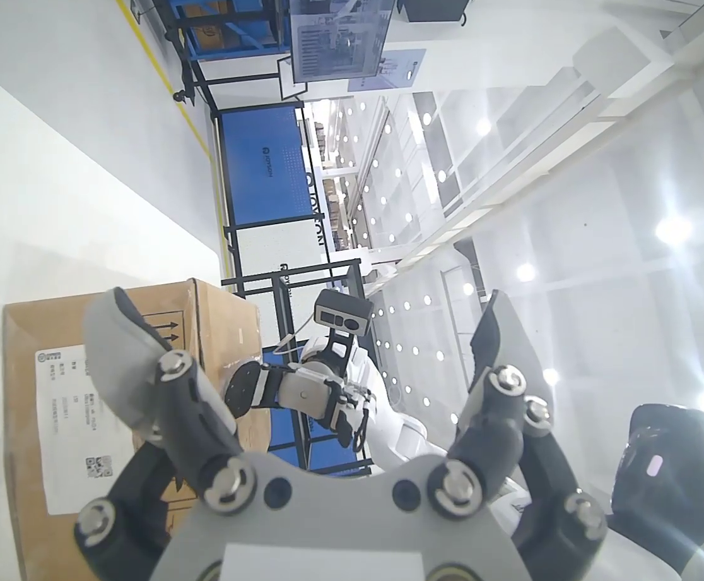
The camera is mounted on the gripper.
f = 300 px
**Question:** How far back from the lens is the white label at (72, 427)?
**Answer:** From the lens, the white label at (72, 427) is about 0.7 feet away.

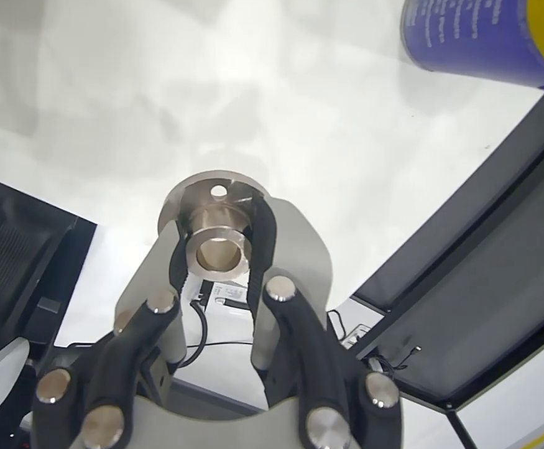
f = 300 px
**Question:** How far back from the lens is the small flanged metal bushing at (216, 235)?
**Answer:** From the lens, the small flanged metal bushing at (216, 235) is about 0.4 feet away.

